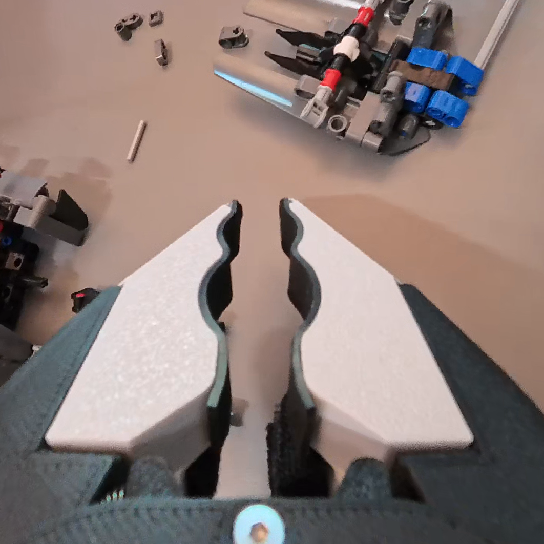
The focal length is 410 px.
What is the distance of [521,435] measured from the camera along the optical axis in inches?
2.62

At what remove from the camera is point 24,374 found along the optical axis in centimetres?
7.4

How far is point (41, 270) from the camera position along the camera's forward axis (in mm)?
217

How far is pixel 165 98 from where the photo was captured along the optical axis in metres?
0.221

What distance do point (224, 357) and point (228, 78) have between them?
0.155 metres

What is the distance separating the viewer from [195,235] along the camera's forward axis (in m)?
0.111

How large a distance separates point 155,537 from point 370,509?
0.086 ft

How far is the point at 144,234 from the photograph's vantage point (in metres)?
0.203

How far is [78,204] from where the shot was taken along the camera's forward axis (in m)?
0.220

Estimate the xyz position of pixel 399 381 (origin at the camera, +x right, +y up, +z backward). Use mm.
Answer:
(22, -19, -74)

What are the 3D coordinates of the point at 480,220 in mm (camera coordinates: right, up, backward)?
(79, 21, -159)

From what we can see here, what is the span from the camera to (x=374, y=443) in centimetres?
6.5

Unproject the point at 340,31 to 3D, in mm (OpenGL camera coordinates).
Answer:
(30, 109, -179)

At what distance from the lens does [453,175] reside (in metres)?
0.166
